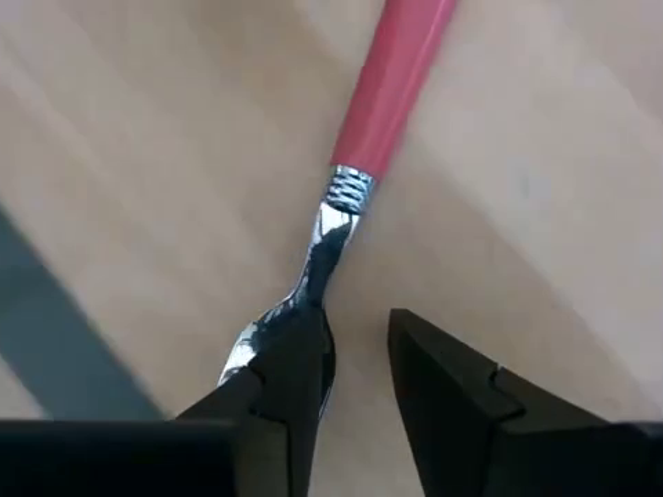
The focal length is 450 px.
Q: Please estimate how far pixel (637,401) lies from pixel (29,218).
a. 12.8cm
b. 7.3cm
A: a
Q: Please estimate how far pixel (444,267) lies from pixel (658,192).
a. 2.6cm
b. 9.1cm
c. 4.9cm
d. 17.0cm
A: c
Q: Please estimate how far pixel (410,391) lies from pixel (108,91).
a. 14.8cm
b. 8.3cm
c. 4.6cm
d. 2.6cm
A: b
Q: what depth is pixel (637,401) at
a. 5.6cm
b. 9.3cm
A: b
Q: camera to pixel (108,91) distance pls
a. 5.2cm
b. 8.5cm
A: b
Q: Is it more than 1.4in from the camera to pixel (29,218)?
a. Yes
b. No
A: a
